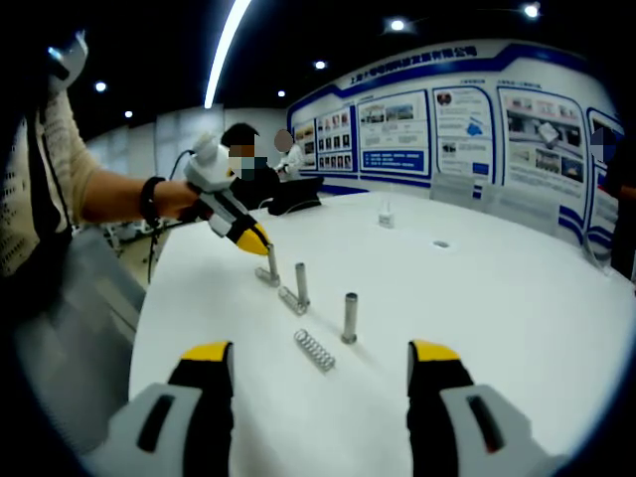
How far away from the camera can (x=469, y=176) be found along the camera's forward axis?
156.3 cm

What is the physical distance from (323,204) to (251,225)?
0.598 metres

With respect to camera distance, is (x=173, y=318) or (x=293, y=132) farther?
(x=293, y=132)

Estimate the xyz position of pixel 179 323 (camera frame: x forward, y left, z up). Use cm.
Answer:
(21.5, 18.7, -10.2)

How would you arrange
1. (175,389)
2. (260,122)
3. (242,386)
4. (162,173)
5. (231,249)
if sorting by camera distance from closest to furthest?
(175,389) → (242,386) → (231,249) → (162,173) → (260,122)

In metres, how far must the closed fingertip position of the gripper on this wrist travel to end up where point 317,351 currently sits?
0.068

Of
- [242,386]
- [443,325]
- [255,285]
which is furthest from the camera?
[255,285]

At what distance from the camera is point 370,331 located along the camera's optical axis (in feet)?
0.692

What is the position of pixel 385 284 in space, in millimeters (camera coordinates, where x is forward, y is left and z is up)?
(296, -94, -58)

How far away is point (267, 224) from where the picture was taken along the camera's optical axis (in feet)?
2.054

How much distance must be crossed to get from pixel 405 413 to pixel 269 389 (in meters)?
0.116

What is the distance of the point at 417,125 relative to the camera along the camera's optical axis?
72.85 inches

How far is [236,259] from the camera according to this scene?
397 millimetres

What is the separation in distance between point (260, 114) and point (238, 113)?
1.696 feet

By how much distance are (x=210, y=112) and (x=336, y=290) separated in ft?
15.440

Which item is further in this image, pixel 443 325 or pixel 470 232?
pixel 470 232

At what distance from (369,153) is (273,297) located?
2.767 m

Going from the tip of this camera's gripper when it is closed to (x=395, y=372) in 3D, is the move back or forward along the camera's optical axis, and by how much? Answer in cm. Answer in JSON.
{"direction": "forward", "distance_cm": 3.2}

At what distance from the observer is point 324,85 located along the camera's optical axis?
112.25 inches

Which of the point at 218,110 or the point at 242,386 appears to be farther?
the point at 218,110

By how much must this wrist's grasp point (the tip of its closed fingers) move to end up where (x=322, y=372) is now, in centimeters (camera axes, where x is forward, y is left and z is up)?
(4.0, 0.3, -5.3)

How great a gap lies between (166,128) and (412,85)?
432.9 cm

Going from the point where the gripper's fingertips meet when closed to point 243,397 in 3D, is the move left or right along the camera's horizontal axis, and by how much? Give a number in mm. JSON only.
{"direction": "left", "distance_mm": 70}

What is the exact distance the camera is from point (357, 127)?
8.588 feet

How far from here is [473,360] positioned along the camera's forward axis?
14.7 centimetres

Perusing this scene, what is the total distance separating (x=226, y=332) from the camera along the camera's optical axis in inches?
8.28

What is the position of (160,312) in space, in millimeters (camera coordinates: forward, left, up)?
(230, 237, -99)
